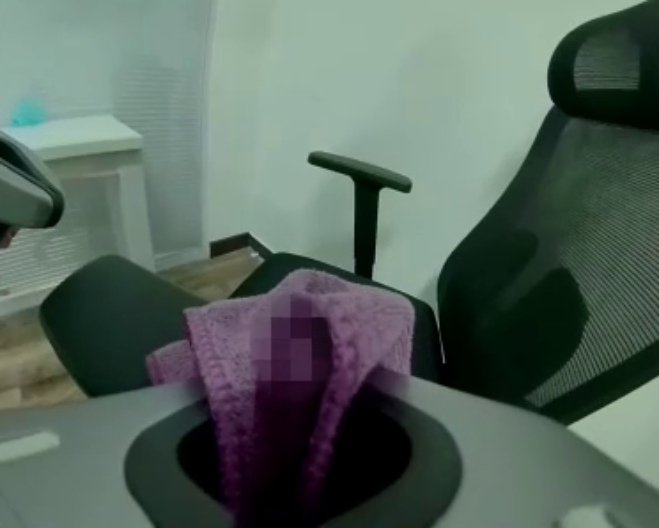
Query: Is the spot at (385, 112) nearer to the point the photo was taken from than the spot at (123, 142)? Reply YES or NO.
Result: NO
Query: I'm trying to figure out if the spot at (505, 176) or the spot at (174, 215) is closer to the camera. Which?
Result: spot at (505, 176)
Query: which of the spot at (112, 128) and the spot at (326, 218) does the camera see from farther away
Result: spot at (326, 218)
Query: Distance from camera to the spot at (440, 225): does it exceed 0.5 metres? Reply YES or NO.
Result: YES
